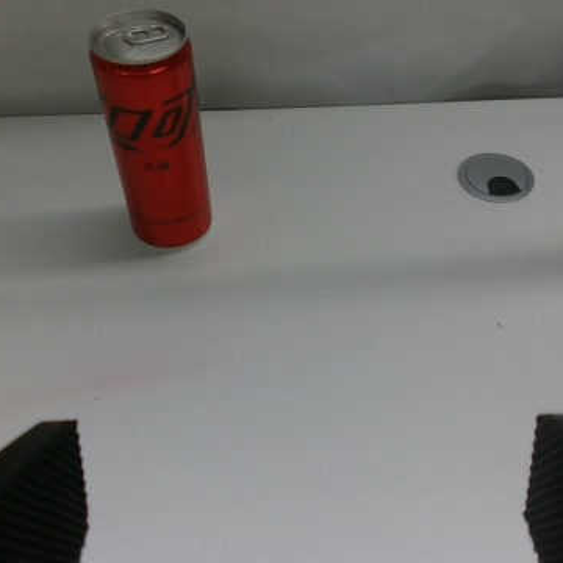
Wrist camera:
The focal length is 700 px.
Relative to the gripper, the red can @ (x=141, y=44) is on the left.
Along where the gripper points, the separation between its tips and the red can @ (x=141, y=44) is 30.9 cm.
